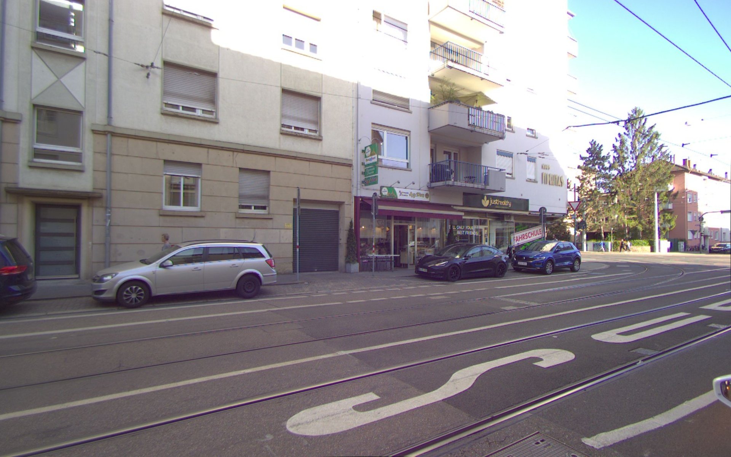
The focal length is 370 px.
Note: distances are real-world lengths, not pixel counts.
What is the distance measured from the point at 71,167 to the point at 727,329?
1602 cm

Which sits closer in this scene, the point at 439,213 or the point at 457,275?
the point at 457,275

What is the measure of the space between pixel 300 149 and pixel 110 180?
260 inches

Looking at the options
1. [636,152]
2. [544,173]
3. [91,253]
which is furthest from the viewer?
[636,152]

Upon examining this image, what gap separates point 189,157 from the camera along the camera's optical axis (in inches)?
513

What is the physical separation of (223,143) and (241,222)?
2.84 meters

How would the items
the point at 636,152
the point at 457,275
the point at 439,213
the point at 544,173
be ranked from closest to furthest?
the point at 457,275
the point at 439,213
the point at 544,173
the point at 636,152

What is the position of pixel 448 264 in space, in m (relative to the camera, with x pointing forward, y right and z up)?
(14.64, 3.14, -1.23)

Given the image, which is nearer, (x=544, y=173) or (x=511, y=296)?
(x=511, y=296)

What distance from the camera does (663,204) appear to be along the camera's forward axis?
58.4 metres

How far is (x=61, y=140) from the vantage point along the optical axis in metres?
13.9

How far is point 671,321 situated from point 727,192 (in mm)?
89441

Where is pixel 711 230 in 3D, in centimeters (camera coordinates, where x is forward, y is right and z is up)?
(6580, 6016, 8)

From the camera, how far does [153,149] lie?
40.7 ft

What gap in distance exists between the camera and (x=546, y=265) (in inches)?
705

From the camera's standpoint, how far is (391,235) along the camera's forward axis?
2052cm

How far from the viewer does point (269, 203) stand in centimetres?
1459

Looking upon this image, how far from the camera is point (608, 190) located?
59.1 m

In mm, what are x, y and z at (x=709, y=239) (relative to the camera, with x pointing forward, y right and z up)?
(62802, 57208, -1300)

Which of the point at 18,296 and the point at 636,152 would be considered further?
the point at 636,152

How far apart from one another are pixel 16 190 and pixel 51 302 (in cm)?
415

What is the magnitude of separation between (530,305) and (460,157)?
49.8 feet

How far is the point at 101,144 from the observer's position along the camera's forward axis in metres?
11.6
